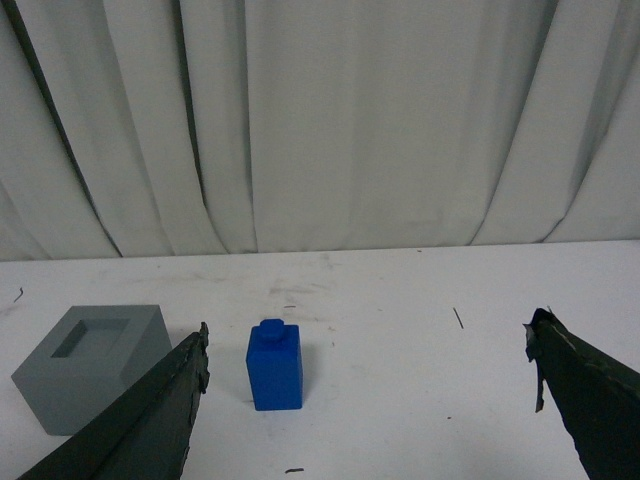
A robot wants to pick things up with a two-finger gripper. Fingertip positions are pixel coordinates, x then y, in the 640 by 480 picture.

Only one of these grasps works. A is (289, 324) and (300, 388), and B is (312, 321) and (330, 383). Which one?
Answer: A

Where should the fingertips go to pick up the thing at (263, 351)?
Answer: [[225, 362], [321, 349]]

